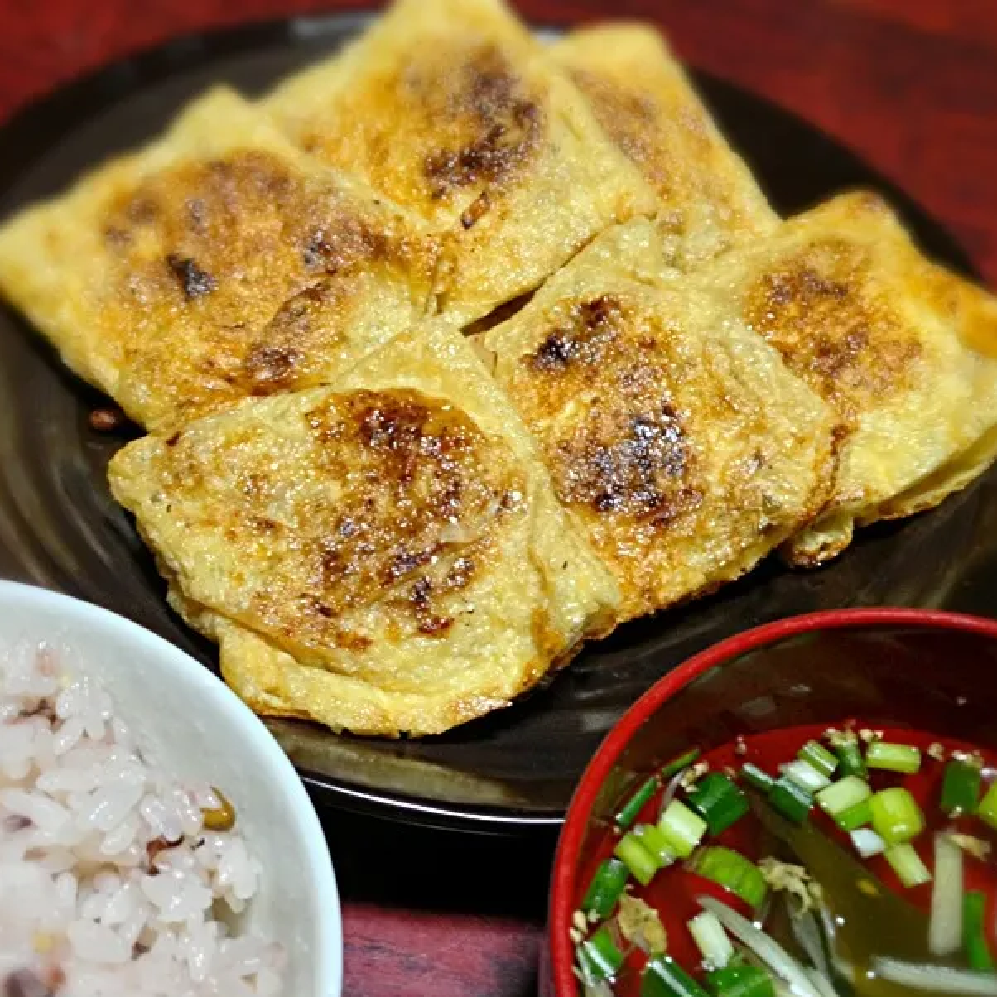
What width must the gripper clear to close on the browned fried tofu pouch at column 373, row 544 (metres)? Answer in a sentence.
The physical width of the browned fried tofu pouch at column 373, row 544 comes out to 0.072 metres.
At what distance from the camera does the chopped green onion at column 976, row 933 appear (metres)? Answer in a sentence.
Measured from the camera, the chopped green onion at column 976, row 933 is 0.275 metres away.
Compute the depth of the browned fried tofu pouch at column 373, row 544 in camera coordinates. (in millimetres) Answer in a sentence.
The browned fried tofu pouch at column 373, row 544 is at a depth of 332 millimetres.
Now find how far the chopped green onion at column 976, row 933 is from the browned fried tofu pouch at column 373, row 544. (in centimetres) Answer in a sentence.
The actual distance between the browned fried tofu pouch at column 373, row 544 and the chopped green onion at column 976, row 933 is close to 12.2 centimetres.
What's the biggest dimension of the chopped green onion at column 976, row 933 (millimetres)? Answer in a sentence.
Physically, the chopped green onion at column 976, row 933 is about 12 millimetres in length.
